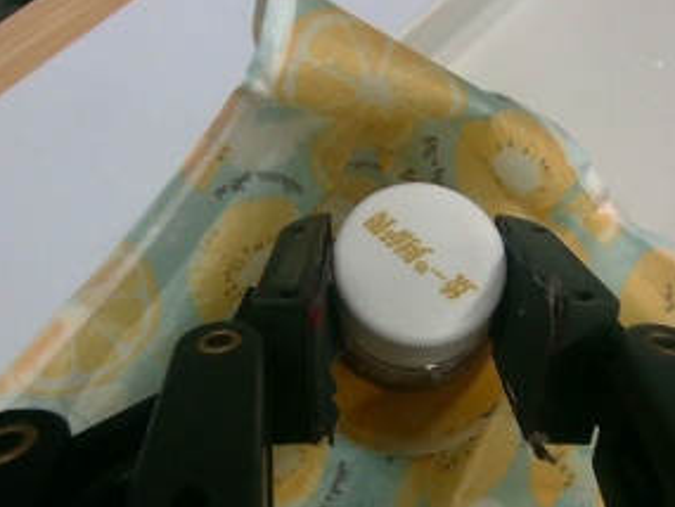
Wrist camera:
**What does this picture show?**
A black robotic gripper has its jaws on either side of a small bottle with a white cap, above a fruit-patterned piece of material.

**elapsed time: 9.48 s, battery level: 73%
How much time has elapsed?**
9.48 s

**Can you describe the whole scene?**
Two black gripper jaws are on either side of a small bottle whose white cap has gold lettering. Beneath it is a light blue sheet or bag printed with yellow fruit slices. White surfaces lie around the material, and a bit of wood-coloured surface shows in the top left corner.

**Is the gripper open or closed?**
It is partly open, with its jaws on either side of the bottle.

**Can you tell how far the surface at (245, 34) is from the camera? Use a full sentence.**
The surface at (245, 34) appears at a camera distance of 31.3 centimetres.

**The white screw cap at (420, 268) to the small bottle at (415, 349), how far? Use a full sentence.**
The white screw cap at (420, 268) and the small bottle at (415, 349) are 1.5 centimetres apart.

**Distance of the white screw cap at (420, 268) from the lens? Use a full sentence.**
The camera's distance to the white screw cap at (420, 268) comes out to 9.5 centimetres.

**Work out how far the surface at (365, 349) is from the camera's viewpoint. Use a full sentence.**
The surface at (365, 349) is at a depth of 9.8 centimetres.

